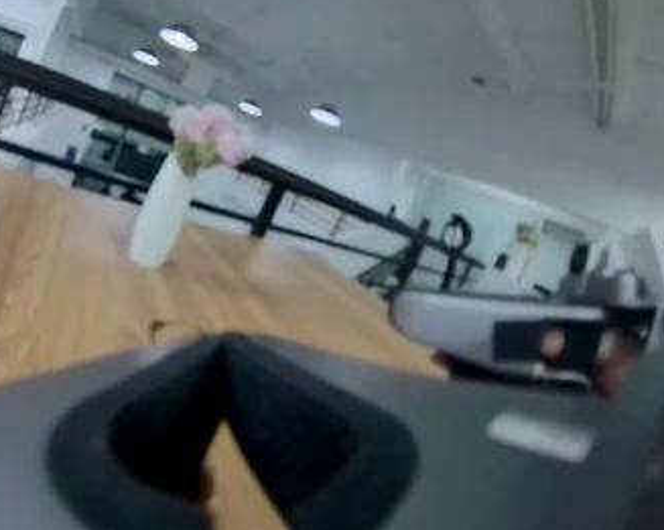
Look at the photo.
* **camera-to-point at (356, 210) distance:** 152 cm
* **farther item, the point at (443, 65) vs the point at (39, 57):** the point at (443, 65)
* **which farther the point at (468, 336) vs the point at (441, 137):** the point at (441, 137)
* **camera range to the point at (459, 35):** 330 cm
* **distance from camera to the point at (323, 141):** 643 cm
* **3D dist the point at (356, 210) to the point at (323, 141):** 547 cm
